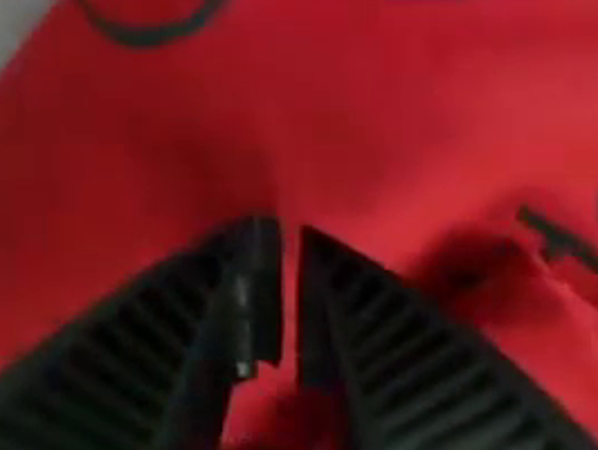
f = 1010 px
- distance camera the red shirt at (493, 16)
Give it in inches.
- approx. 5.7 in
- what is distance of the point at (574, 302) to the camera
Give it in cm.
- approx. 15.0 cm
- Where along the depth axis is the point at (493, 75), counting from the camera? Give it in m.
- approx. 0.145 m
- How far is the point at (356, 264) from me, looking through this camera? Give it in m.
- approx. 0.123 m
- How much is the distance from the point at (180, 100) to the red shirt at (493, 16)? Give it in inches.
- approx. 1.9 in
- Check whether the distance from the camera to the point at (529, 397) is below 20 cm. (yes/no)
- yes
